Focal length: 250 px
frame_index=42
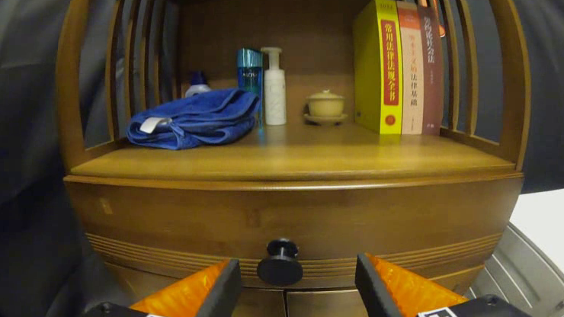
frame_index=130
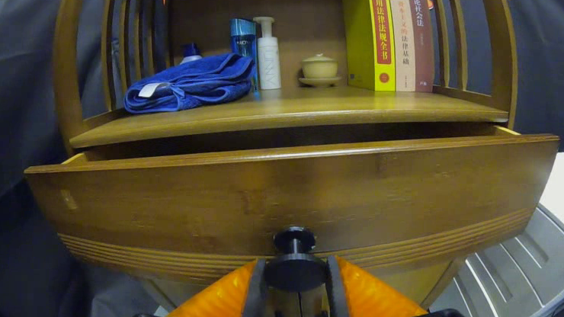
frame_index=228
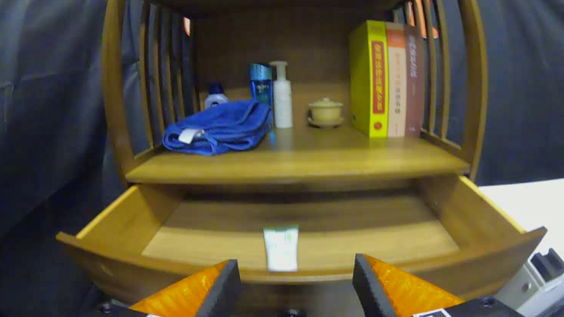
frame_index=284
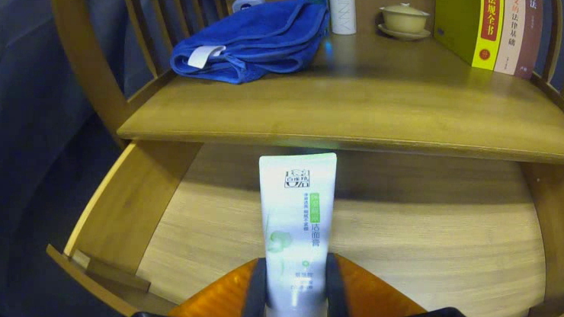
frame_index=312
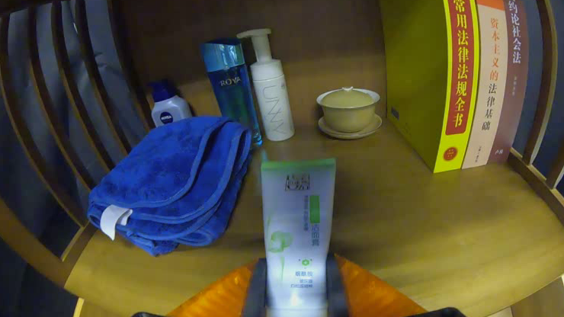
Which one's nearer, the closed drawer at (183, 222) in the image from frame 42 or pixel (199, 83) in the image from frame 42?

When the closed drawer at (183, 222) in the image from frame 42 and pixel (199, 83) in the image from frame 42 are compared by distance to the camera, the closer is the closed drawer at (183, 222) in the image from frame 42.

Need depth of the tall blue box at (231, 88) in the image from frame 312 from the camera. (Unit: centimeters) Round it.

The tall blue box at (231, 88) in the image from frame 312 appears at a camera distance of 35cm.

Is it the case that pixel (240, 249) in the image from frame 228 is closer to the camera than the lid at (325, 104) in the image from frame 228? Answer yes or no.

Yes.

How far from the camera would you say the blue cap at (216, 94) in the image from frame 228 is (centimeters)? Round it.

From the lens, the blue cap at (216, 94) in the image from frame 228 is about 67cm away.

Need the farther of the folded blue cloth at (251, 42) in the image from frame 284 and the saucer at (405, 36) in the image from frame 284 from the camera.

Of the folded blue cloth at (251, 42) in the image from frame 284 and the saucer at (405, 36) in the image from frame 284, the more distant from the viewpoint is the saucer.

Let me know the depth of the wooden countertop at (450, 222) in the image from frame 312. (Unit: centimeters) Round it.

Relative to the camera, the wooden countertop at (450, 222) in the image from frame 312 sits at a depth of 20cm.

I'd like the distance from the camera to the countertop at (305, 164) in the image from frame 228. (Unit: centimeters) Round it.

From where the picture was taken, the countertop at (305, 164) in the image from frame 228 is about 39cm away.

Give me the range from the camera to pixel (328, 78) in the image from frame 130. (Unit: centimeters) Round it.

Relative to the camera, pixel (328, 78) in the image from frame 130 sits at a depth of 52cm.

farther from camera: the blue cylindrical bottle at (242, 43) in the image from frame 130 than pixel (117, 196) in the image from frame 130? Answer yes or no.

Yes.

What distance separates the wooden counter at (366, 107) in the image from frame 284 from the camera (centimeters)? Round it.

The depth at the wooden counter at (366, 107) in the image from frame 284 is 22cm.

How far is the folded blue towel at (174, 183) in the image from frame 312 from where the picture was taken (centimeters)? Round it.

The distance from the camera to the folded blue towel at (174, 183) in the image from frame 312 comes out to 25cm.

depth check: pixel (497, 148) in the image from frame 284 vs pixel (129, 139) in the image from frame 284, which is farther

Between pixel (497, 148) in the image from frame 284 and pixel (129, 139) in the image from frame 284, the more distant from the lens is pixel (129, 139) in the image from frame 284.

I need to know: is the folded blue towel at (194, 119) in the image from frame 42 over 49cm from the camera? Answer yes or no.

No.

